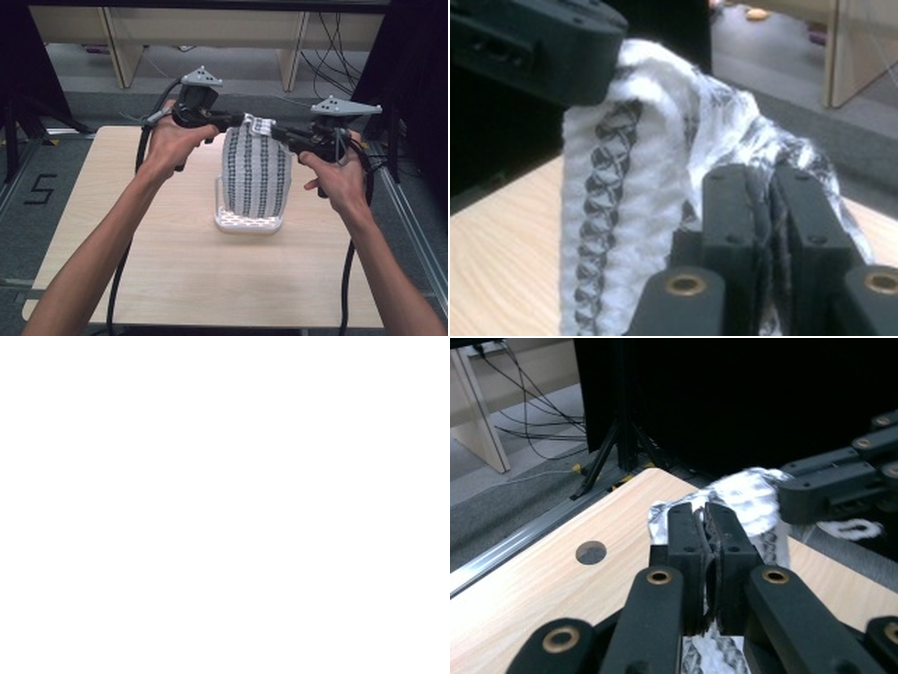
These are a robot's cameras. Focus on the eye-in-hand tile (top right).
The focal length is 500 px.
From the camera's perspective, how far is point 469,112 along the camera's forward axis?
50.31 inches

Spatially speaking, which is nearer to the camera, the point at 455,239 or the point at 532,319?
the point at 532,319

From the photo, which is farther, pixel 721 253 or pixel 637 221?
pixel 637 221

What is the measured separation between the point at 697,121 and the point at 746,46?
2376mm

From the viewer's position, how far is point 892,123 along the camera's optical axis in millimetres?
1745

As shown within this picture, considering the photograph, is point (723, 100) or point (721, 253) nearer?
point (721, 253)

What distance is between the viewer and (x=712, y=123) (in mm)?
127

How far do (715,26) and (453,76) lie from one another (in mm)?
1712

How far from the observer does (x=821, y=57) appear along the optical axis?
2214 mm

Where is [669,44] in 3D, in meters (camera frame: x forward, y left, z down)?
(1.561, 0.011, -0.390)

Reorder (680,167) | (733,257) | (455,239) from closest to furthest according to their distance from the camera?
1. (733,257)
2. (680,167)
3. (455,239)

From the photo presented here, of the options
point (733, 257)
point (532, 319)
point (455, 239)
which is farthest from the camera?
point (455, 239)

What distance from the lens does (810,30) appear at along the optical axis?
244.2 centimetres

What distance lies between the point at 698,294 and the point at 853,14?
179.0cm

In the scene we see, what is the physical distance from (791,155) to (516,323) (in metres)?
0.421

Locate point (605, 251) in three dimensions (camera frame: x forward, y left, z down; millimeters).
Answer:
(138, 18, 23)

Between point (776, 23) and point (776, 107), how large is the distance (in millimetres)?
858

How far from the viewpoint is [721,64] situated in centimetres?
227.3

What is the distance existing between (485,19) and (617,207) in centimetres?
5.7

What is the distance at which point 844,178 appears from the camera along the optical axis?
61.21 inches

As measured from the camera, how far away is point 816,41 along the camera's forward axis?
235.9cm

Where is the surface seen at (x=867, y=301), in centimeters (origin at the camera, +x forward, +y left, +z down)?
(6.3, -2.5, 1.7)

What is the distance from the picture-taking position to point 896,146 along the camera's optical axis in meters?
1.639
